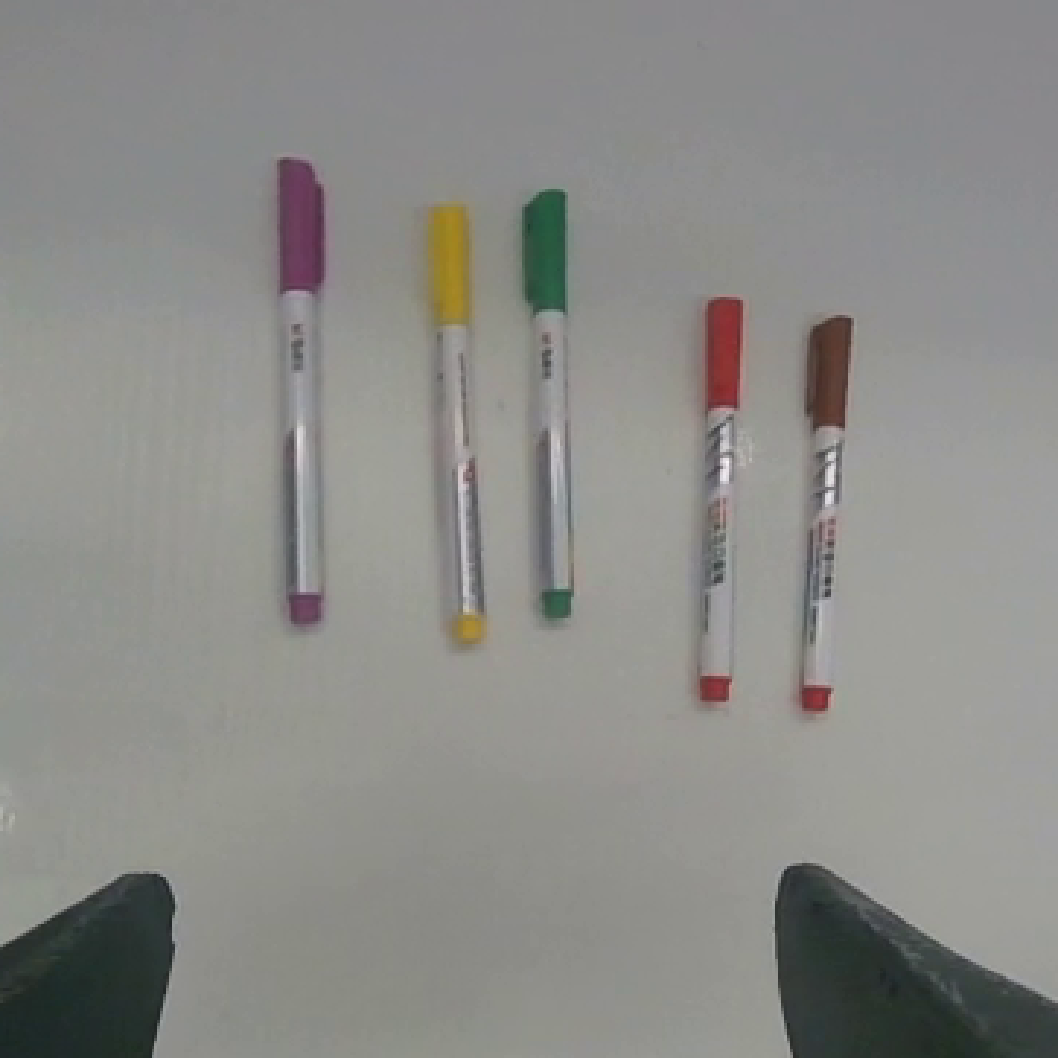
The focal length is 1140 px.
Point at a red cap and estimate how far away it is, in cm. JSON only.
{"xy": [727, 310], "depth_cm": 38.9}
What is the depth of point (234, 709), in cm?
32.9
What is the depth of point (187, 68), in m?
0.344
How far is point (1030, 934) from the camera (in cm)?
41.6
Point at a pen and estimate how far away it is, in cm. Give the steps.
Position in the image: (543, 217)
Endpoints: (544, 193), (552, 619)
Size in pixels = sqrt((552 - 544)^2 + (619 - 193)^2) = 426 px
Physical size ≈ 14.1 cm
Depth = focal length * physical size / size in pixels = 1140 * 14.1 / 426 = 37.7 cm
